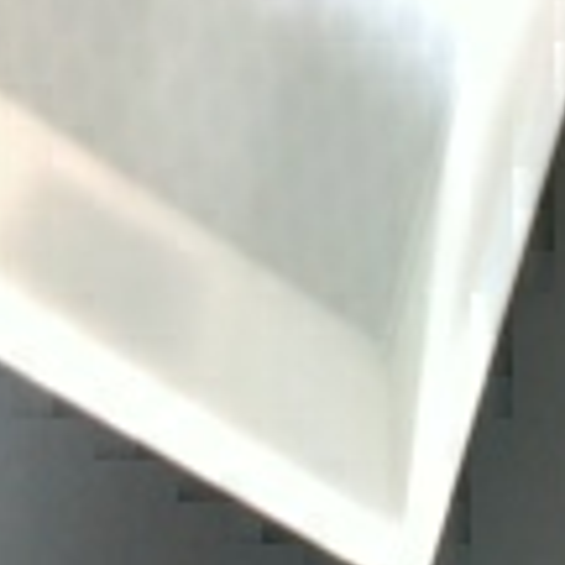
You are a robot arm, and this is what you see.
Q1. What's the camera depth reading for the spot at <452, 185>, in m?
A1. 0.145

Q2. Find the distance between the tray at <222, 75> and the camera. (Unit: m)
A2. 0.149

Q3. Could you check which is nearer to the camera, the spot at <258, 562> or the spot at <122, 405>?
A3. spot at <122, 405>

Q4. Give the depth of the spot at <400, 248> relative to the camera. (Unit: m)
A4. 0.154

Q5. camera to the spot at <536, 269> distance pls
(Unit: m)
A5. 0.155

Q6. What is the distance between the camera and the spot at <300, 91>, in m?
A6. 0.149

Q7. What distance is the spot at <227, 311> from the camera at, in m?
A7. 0.142

